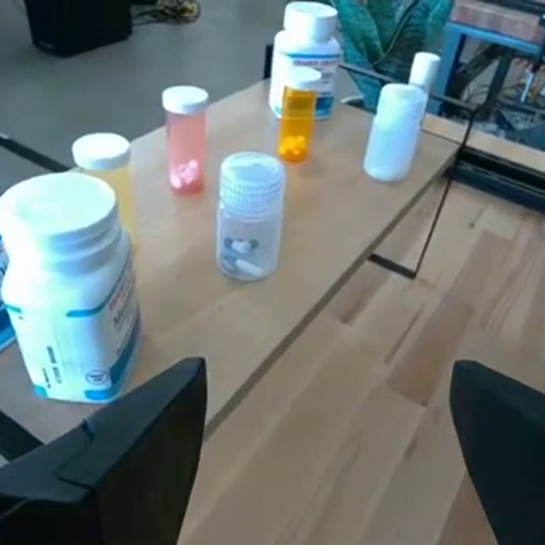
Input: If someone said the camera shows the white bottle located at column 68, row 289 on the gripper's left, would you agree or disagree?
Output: Agree
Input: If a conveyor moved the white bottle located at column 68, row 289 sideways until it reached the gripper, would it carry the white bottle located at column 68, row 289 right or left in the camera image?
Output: Right
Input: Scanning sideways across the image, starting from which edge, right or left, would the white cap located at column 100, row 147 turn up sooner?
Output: Left
